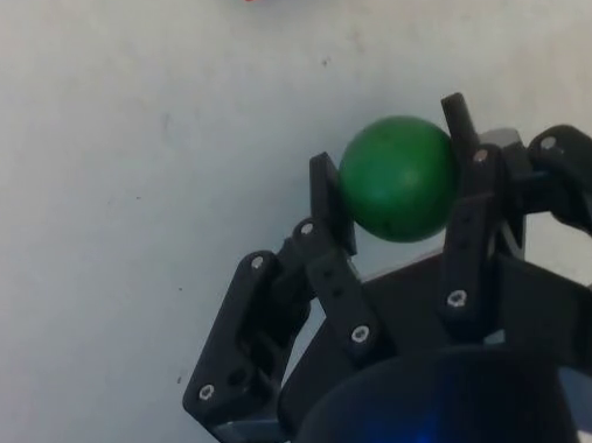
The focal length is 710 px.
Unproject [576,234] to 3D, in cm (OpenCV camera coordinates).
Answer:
(14.4, 0.7, 36.3)

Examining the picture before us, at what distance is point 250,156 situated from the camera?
348 mm

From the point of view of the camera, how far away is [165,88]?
331mm

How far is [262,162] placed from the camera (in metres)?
0.35

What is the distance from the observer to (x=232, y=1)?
0.31 metres

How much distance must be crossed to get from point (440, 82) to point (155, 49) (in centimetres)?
12.7

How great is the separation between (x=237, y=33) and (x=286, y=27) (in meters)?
0.02

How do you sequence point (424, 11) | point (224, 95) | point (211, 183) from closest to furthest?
1. point (424, 11)
2. point (224, 95)
3. point (211, 183)

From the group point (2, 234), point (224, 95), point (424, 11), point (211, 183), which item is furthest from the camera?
point (2, 234)

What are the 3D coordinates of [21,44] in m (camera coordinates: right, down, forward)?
(-0.121, -0.078, 0.323)

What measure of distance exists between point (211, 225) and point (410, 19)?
0.14 m

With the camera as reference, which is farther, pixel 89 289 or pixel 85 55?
pixel 89 289

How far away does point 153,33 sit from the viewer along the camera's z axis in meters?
0.32

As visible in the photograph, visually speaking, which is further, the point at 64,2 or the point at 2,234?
the point at 2,234

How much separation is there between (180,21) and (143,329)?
0.611ft

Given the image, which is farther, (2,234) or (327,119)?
(2,234)

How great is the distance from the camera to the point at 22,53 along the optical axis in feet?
1.07

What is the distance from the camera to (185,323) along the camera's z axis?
1.353ft

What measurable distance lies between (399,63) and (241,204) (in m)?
0.11

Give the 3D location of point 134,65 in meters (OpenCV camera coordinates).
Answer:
(-0.072, -0.070, 0.326)

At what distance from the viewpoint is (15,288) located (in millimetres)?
405

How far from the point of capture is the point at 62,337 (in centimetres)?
42.4
